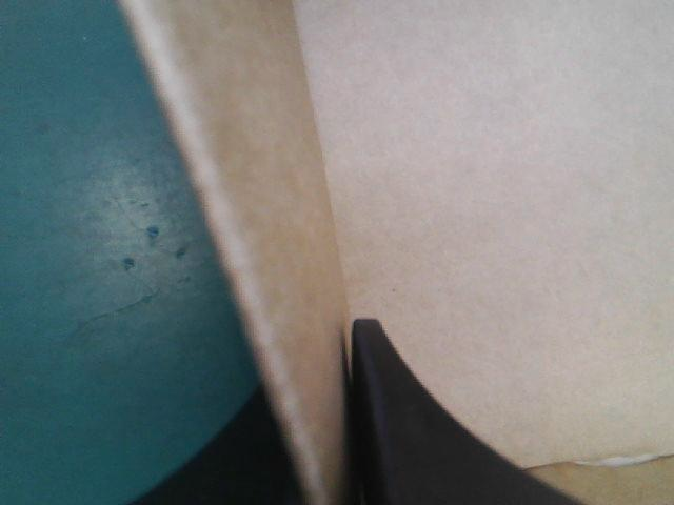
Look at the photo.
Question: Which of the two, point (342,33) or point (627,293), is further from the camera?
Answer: point (627,293)

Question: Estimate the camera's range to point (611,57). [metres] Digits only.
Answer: 0.150

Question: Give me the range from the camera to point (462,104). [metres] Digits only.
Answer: 0.152

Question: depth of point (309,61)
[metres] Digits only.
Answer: 0.147

